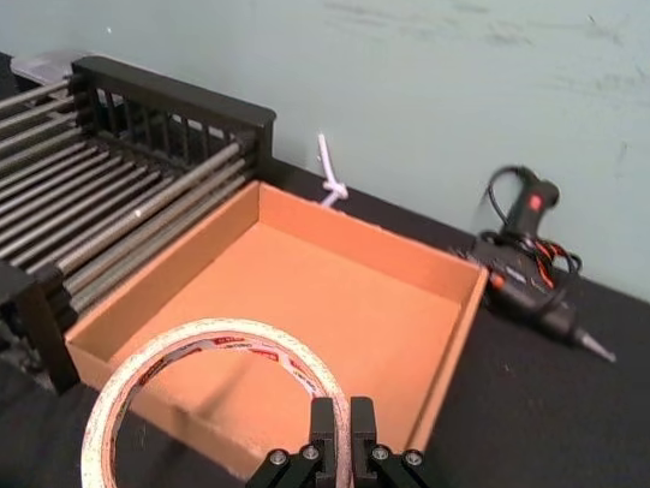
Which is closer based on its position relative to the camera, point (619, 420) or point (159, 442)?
point (159, 442)

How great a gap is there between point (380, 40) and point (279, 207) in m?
0.161

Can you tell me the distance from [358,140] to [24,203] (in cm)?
30.0

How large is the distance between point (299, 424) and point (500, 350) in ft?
0.507

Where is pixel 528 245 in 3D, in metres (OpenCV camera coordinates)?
(0.150, 0.001, 0.348)

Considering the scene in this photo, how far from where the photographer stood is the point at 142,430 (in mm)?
261

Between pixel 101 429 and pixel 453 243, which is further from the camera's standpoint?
pixel 453 243

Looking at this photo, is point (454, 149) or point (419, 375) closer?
point (419, 375)

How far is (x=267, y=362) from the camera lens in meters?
0.304

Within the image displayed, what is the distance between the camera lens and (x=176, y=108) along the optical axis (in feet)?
1.337

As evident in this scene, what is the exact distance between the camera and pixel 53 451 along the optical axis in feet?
0.813

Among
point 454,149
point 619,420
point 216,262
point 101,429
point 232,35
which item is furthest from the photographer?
point 232,35

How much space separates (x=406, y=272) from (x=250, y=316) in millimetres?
126

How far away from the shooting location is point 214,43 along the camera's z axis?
1.602 feet

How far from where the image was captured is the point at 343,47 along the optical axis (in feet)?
1.370

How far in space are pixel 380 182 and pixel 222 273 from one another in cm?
18.9

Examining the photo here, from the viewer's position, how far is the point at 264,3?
436 mm

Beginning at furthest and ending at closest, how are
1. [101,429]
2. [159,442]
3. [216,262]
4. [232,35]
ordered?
[232,35] > [216,262] > [159,442] > [101,429]

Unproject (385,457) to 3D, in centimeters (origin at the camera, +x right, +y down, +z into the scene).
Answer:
(1.9, 6.8, 14.7)

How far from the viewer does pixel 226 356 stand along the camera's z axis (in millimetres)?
305

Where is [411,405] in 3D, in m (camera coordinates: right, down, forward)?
(0.054, 0.100, 0.288)

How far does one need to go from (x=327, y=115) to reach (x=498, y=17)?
17.4 cm

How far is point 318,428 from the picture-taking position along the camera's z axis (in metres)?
0.158
